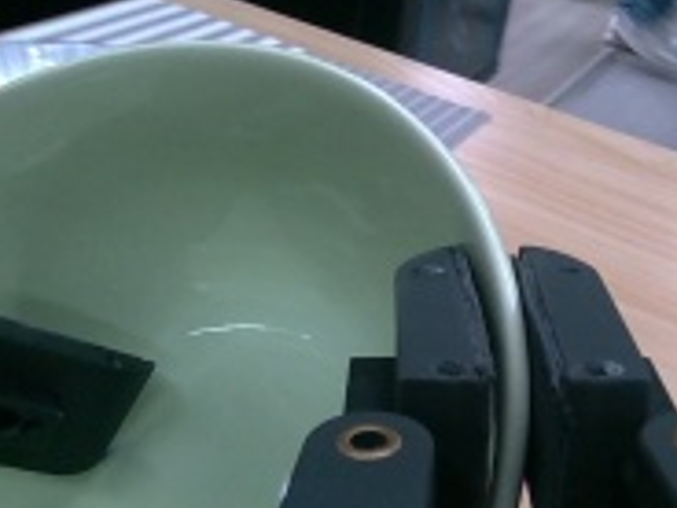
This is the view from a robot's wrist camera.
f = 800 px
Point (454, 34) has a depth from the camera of 1896 mm.
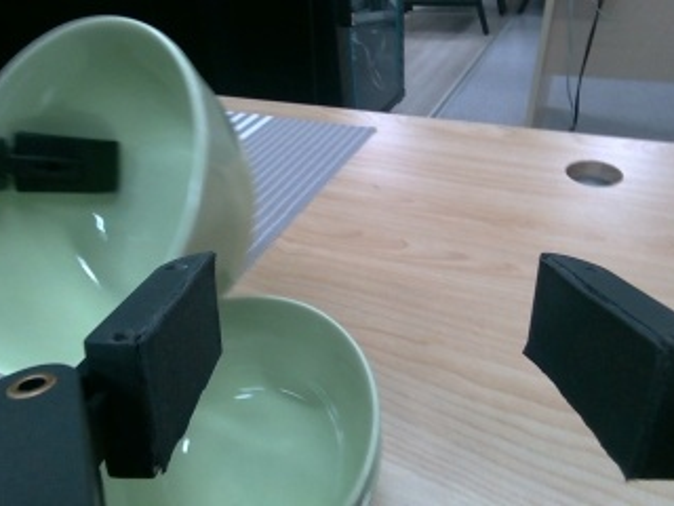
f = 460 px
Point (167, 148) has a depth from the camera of 205 mm.
